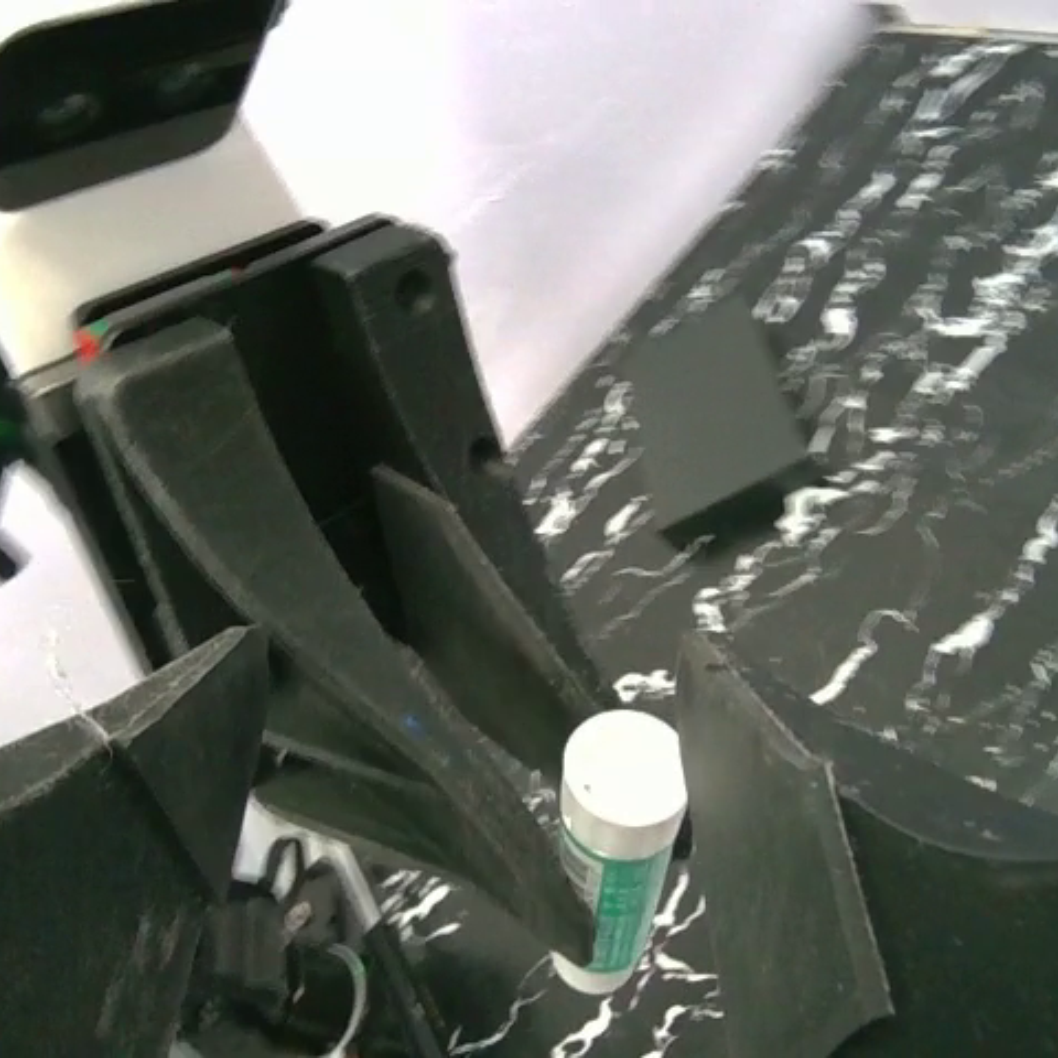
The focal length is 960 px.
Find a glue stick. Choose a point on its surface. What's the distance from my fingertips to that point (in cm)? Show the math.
Where the fingertips would meet: pixel (464, 652), depth ≈ 14.9 cm
Glue stick: pixel (620, 776), depth ≈ 14.4 cm
Ahead = object depth − fingertip depth = 14.4 − 14.9 = -0.5 cm
Right of the fingertips ≈ 2.4 cm
Down from the fingertips ≈ 1.8 cm
Distance = √(ahead² + right² + down²) = √((-0.5)² + 2.4² + 1.8²) = 3.0 cm
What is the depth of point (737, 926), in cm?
11.0
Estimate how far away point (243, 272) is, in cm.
15.9
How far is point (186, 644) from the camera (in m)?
0.169
